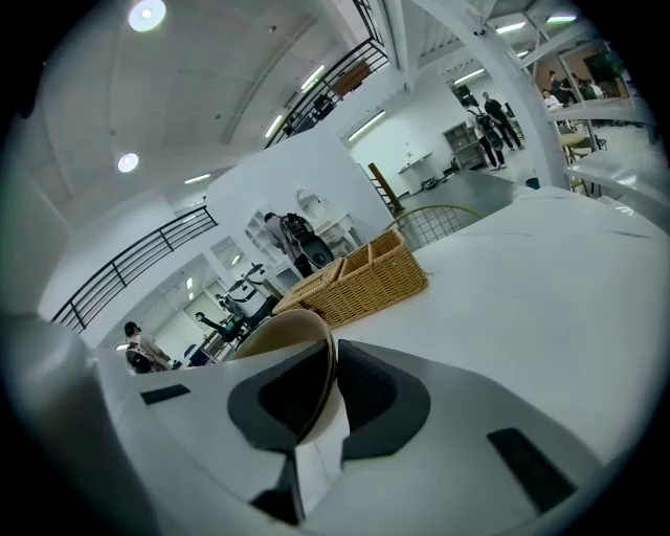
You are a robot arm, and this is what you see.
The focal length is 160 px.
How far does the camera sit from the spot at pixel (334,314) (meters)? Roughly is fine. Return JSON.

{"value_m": 0.31}

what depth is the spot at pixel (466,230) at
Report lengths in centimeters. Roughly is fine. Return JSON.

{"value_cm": 28}

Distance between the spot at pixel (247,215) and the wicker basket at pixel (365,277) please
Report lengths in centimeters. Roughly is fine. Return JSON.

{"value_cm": 398}

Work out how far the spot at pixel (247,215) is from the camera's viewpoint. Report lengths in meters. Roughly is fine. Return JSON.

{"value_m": 3.40}

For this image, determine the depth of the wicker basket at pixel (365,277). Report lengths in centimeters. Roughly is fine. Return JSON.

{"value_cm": 26}

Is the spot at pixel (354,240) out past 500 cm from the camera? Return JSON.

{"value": false}

